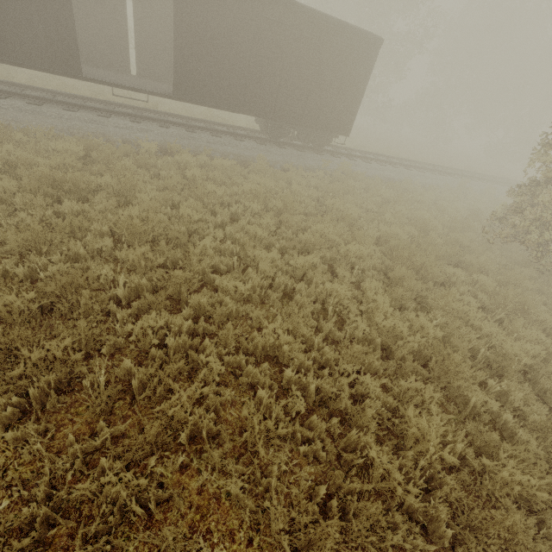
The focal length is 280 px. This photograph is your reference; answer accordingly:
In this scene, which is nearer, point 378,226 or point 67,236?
point 67,236

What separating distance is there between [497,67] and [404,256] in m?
35.0

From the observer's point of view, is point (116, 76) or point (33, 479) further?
point (116, 76)

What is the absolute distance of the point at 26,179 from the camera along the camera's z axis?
231 inches

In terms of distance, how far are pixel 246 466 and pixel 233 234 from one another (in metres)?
4.77

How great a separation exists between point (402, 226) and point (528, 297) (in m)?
3.91

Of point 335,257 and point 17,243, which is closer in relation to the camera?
point 17,243

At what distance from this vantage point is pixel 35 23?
314 inches

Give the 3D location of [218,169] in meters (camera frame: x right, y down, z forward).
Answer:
(-2.01, -3.74, 9.70)

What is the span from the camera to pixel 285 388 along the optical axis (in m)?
3.98

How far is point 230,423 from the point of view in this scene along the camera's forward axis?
3.42 metres

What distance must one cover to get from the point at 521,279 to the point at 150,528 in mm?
9715

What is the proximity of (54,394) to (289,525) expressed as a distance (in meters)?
2.87

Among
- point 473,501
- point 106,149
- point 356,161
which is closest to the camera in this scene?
point 473,501

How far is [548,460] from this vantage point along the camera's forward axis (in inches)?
150

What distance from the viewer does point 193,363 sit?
152 inches

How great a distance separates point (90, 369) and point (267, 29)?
39.0ft

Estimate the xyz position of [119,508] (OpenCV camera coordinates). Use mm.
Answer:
(-1386, 2058, 2443)

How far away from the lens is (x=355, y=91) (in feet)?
39.5

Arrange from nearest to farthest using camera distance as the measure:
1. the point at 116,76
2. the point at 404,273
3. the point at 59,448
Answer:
the point at 59,448, the point at 404,273, the point at 116,76

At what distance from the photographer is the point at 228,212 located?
7297 millimetres

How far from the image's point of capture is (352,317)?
497cm
